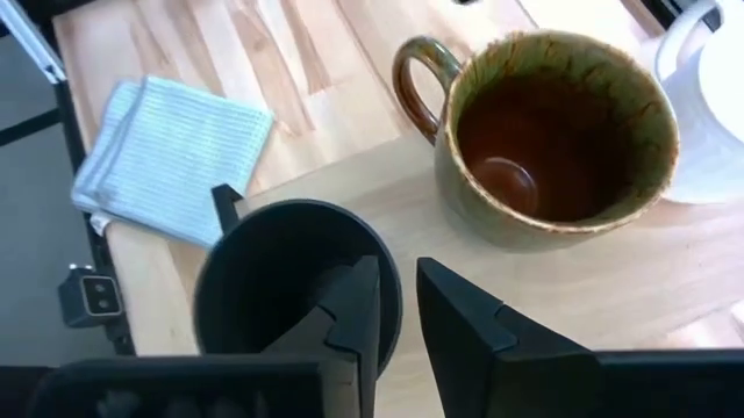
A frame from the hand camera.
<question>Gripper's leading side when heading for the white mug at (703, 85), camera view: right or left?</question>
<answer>right</answer>
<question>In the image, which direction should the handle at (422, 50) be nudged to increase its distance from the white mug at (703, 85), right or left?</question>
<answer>left</answer>
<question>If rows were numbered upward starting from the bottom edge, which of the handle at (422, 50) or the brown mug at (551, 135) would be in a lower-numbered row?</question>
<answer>the brown mug</answer>
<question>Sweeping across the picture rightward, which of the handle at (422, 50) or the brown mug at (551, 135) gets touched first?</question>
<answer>the handle</answer>
